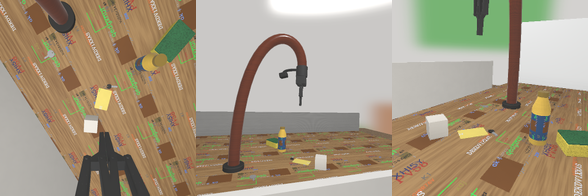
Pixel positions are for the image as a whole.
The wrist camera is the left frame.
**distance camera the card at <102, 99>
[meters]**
about 0.439 meters

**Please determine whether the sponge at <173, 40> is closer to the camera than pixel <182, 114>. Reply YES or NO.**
YES

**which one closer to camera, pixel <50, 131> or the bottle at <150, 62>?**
the bottle at <150, 62>

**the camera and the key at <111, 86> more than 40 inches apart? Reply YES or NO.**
NO

